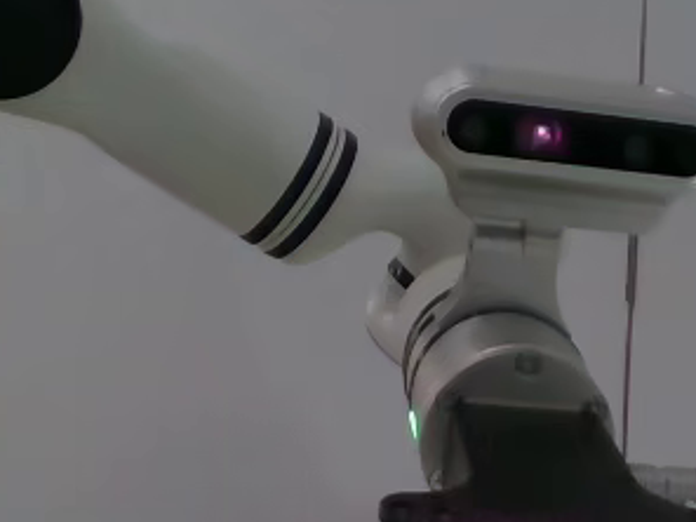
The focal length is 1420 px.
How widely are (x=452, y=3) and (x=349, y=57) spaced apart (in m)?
0.07

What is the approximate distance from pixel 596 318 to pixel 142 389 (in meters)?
0.26

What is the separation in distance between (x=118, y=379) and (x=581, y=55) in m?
0.32

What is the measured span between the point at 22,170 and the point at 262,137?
0.35m

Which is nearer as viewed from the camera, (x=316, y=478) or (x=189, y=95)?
(x=189, y=95)

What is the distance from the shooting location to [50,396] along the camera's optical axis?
32.92 inches

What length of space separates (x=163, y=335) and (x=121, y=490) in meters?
0.09

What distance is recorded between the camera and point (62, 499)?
84.6 centimetres

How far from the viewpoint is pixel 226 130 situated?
1.590ft

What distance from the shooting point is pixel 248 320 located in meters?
0.82

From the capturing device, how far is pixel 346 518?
841 mm

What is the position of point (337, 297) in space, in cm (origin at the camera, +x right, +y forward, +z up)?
(-0.6, 81.8, -2.1)

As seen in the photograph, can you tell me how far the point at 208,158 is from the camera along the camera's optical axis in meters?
0.49

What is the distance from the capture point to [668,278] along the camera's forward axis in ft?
2.66

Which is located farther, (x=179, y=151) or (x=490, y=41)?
(x=490, y=41)

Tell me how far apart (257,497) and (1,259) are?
0.20 m

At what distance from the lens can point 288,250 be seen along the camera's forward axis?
20.52 inches

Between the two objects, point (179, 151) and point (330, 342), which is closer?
point (179, 151)

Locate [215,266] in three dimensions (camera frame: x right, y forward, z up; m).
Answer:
(-0.074, 0.818, -0.003)

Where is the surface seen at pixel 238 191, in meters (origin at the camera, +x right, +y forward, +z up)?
(-0.037, 0.497, 0.024)

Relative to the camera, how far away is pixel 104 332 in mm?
828
